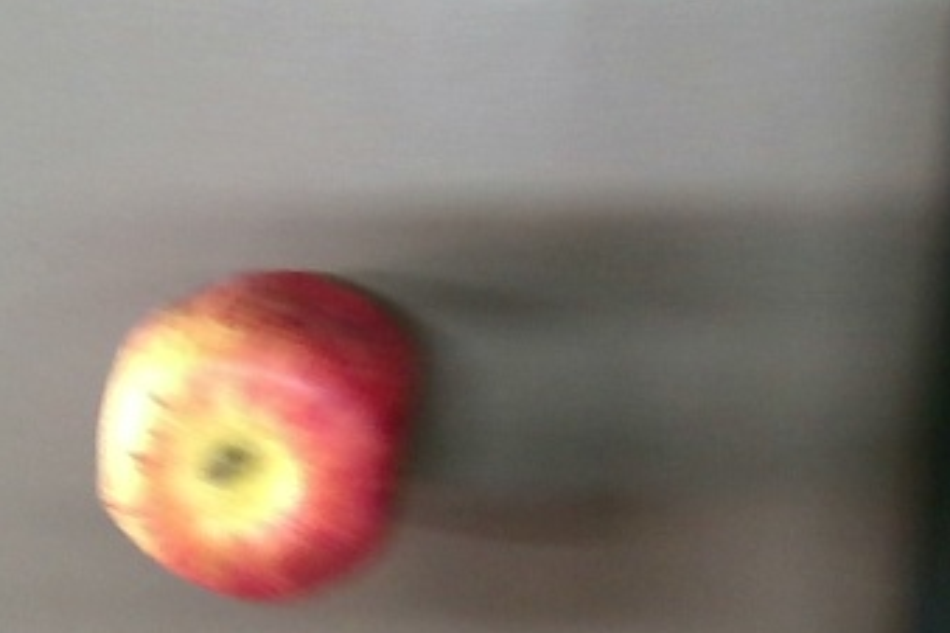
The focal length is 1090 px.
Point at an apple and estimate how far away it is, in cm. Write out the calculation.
Position in the image: (259, 401)
Endpoints: (106, 397), (401, 461)
Apparent size = sqrt((401 - 106)^2 + (461 - 397)^2) = 302 px
Real size ≈ 6.4 cm
Distance = focal length * real size / apparent size = 1090 * 6.4 / 302 = 23.1 cm
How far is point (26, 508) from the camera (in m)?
0.297
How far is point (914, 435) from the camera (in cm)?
27.3
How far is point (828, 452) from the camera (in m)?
0.276
